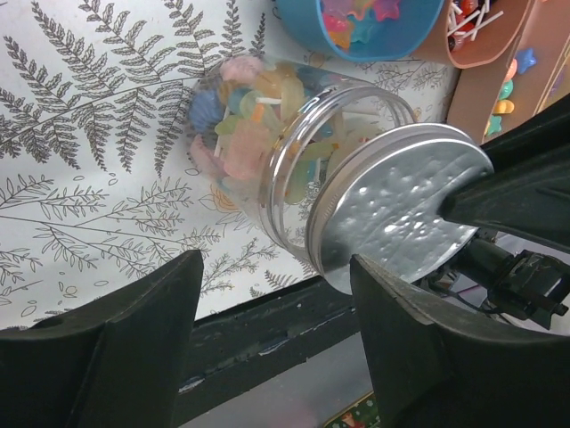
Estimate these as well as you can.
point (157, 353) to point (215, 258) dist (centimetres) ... 16.8
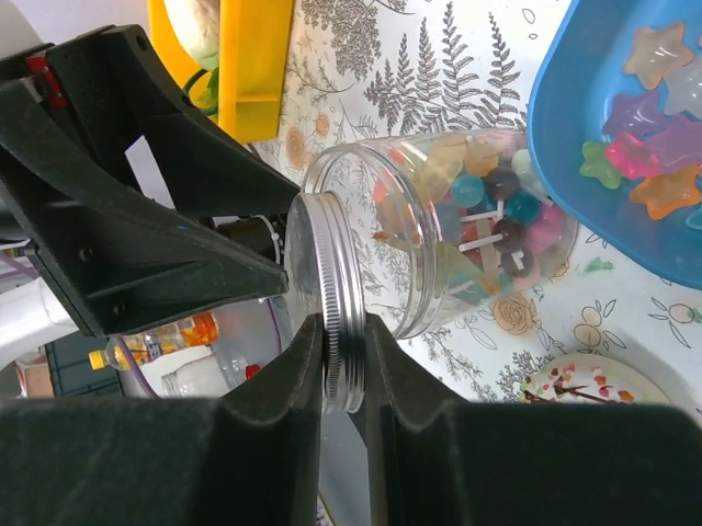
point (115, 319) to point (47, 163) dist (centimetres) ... 7.2
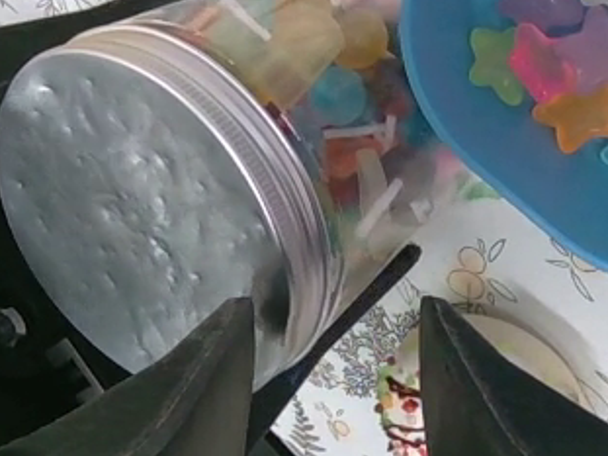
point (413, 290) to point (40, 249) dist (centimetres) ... 12.8
